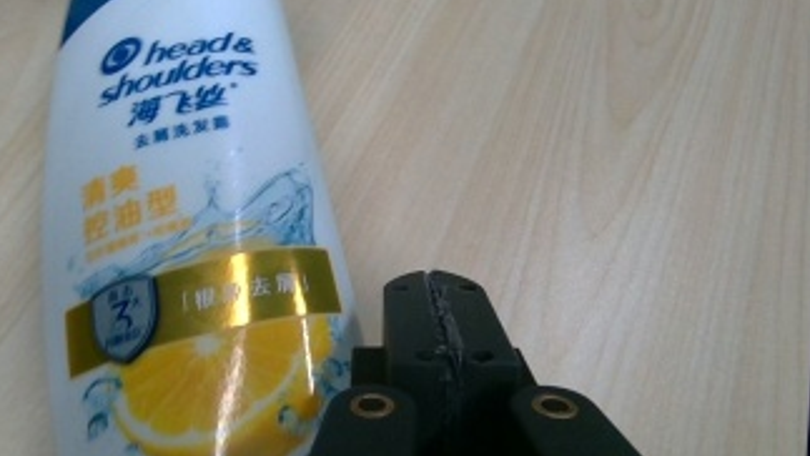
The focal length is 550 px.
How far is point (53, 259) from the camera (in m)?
0.11
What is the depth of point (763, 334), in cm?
15.3
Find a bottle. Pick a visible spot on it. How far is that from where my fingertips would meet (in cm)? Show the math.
Where the fingertips would meet: at (427, 316), depth ≈ 11.4 cm
Bottle: at (201, 326), depth ≈ 9.7 cm
Forward = object depth − fingertip depth = 9.7 − 11.4 = -1.7 cm
Right of the fingertips ≈ -4.1 cm
Down from the fingertips ≈ 0.1 cm
Straight-line distance = √(forward² + right² + down²) = √((-1.7)² + (-4.1)² + 0.1²) = 4.4 cm
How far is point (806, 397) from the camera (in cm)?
14.7
